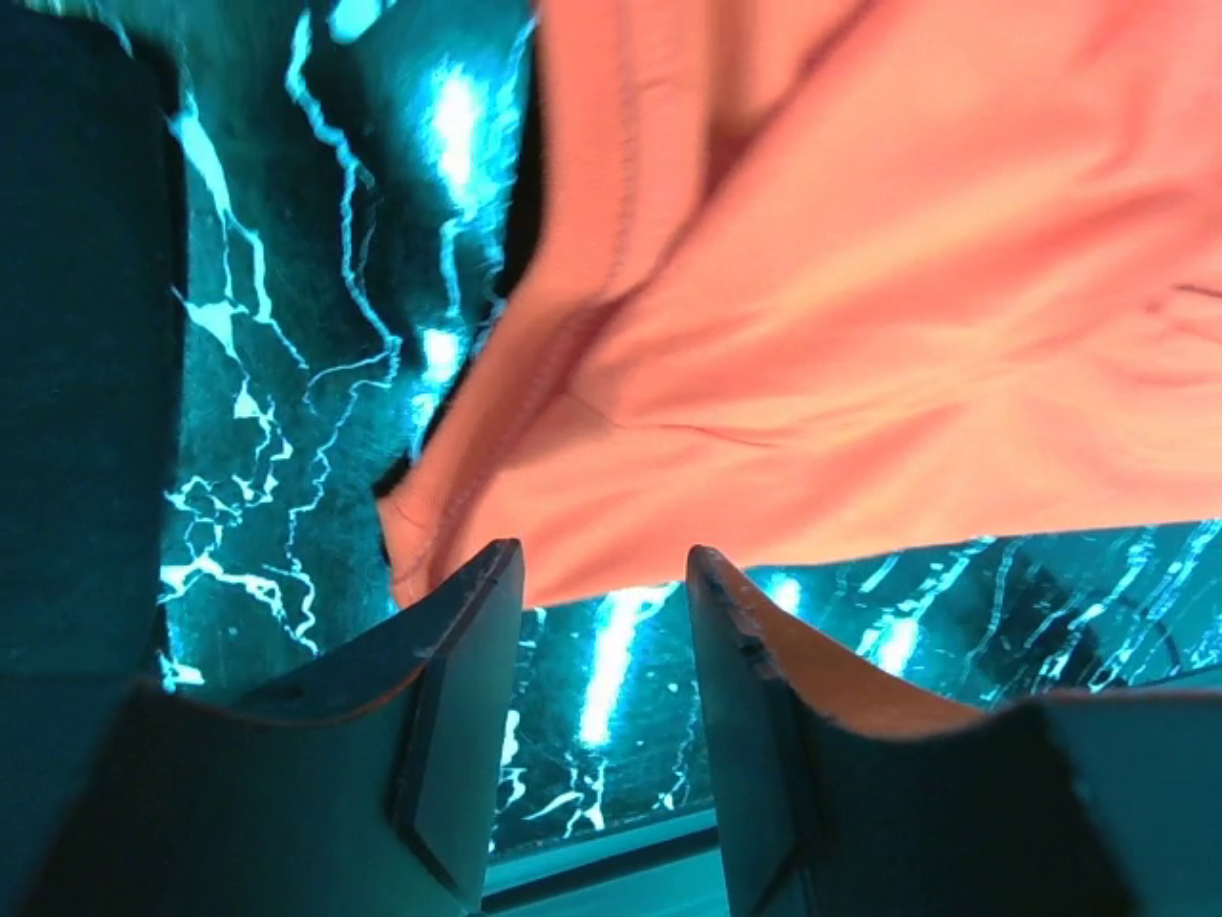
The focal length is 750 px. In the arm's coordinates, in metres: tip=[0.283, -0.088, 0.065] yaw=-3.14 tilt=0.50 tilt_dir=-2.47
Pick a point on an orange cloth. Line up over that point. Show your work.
Orange cloth: pixel (871, 287)
Going straight down, the gripper lands at: (542, 466)
Offset right in the image ≈ 0.092 m
Offset up in the image ≈ 0.033 m
Image right, in the arm's axes = (cos(yaw), sin(yaw)) = (cos(-3.14), sin(-3.14)) = (-1.000, -0.002)
Image up, in the arm's axes = (-sin(yaw), cos(yaw)) = (0.002, -1.000)
Move = offset right × image right + offset up × image up = 0.092 × (-1.000, -0.002) + 0.033 × (0.002, -1.000) = (-0.092, -0.033) m
Goal = tip + move = (0.283, -0.088) + (-0.092, -0.033) = (0.191, -0.121) m
Distance to move = √((-0.092)² + (-0.033)²) = 0.098 m
Lined up before moving (within 0.02 m)? 0.098 ≥ 0.02, so no
